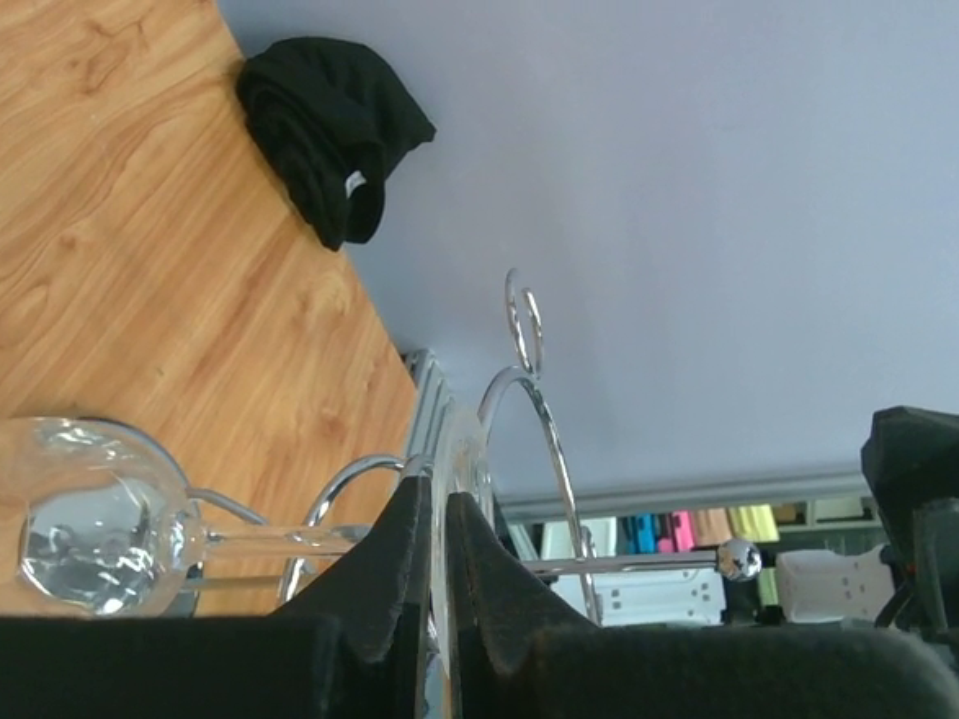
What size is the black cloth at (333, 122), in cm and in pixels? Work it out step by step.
Real span ≈ 14.3 cm
Opposite edges: (275, 42), (383, 192)
Apparent span = √((383 - 275)² + (192 - 42)²) = 185 px
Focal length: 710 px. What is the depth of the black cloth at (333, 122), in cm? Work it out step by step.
Depth = focal length · real span / apparent span = 710 · 14.3 / 185 = 54.9 cm
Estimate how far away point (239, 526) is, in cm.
46.4
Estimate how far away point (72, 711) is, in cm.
3.1
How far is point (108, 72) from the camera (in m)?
0.413
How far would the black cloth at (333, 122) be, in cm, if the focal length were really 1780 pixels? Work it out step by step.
Depth = focal length · real span / apparent span = 1780 · 14.3 / 185 = 137.6 cm
